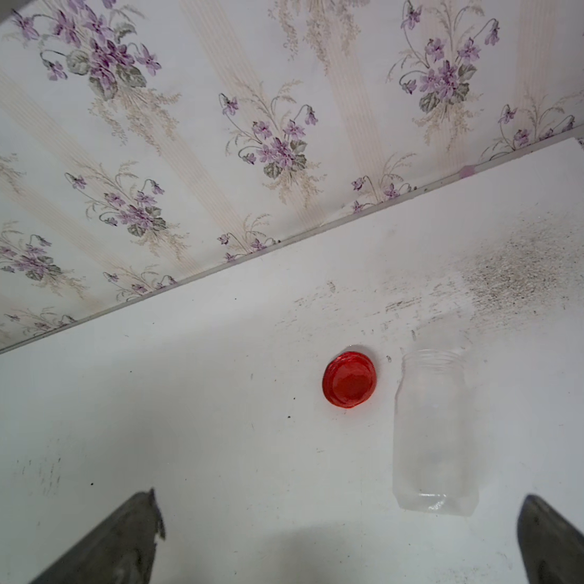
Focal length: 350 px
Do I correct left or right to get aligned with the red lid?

right

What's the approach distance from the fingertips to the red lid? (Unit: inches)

11.3 in

